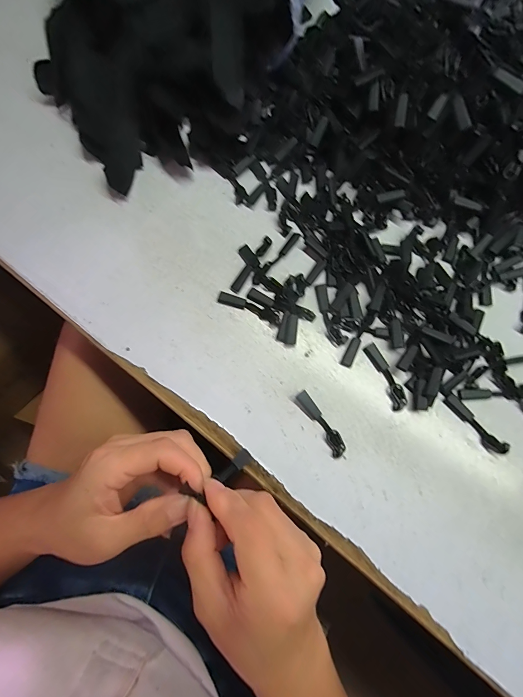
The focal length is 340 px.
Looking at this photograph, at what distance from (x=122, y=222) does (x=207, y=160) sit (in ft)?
0.317

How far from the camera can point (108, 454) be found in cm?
19.7

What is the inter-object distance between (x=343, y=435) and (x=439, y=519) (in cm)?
8.8

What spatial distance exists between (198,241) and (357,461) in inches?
8.80

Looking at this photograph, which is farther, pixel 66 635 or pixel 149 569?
pixel 149 569

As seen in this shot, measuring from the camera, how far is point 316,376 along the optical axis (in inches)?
10.74

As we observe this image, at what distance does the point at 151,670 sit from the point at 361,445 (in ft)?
0.638

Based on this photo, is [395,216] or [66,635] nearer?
[66,635]

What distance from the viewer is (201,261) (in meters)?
0.297

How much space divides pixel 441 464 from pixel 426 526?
4.5cm

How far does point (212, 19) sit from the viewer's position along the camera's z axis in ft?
0.912

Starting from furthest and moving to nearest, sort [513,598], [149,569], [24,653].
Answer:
[149,569] → [513,598] → [24,653]

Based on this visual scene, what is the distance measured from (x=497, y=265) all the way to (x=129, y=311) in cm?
30.9

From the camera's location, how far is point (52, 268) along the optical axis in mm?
296

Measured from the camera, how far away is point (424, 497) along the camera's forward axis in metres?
0.251

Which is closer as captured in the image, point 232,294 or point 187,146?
point 232,294

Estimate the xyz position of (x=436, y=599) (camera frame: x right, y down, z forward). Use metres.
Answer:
(0.120, 0.172, 0.235)

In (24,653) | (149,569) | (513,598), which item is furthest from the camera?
(149,569)

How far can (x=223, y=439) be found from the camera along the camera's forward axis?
0.864 feet

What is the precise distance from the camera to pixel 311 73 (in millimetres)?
307

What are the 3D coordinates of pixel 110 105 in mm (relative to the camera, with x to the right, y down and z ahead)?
(-136, -219, 309)

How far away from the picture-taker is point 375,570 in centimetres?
24.2

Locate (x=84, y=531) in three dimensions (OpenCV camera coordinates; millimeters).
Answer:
(-99, 103, 193)
